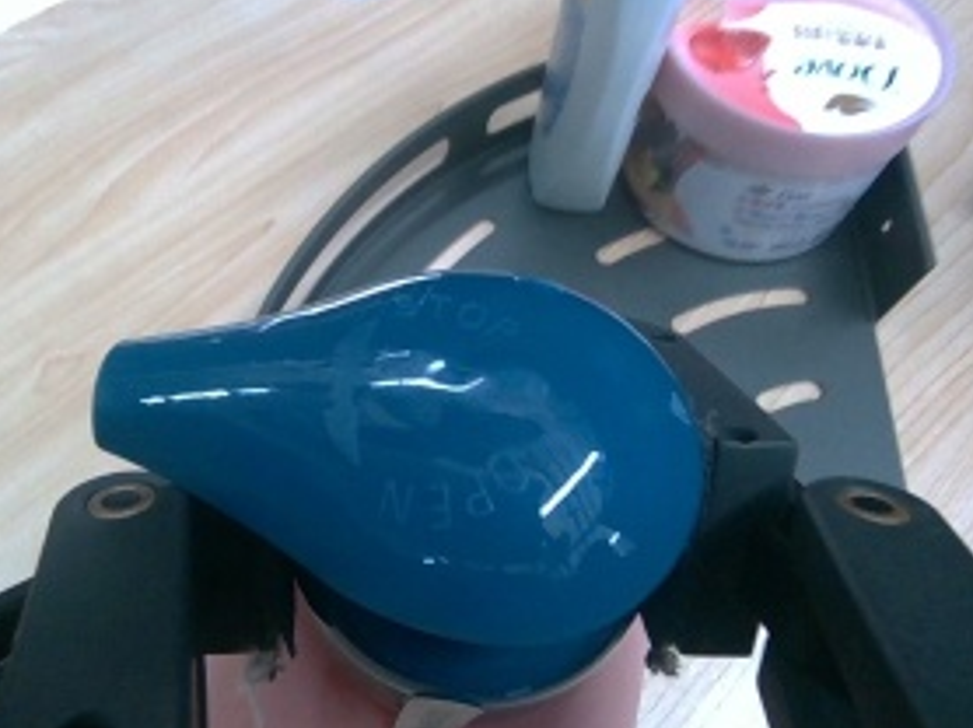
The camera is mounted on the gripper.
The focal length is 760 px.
Laying a cloth over one half of the frame, right or left, which half leaves the pink Dove jar covered?
right
Which of the glossy blue cap at 435,428 or the pink Dove jar has the larger y coordinate if y increases upward in the image?
the pink Dove jar
Along the image's horizontal, which way should someone push the glossy blue cap at 435,428 to move it toward the pink Dove jar, left or right?
right
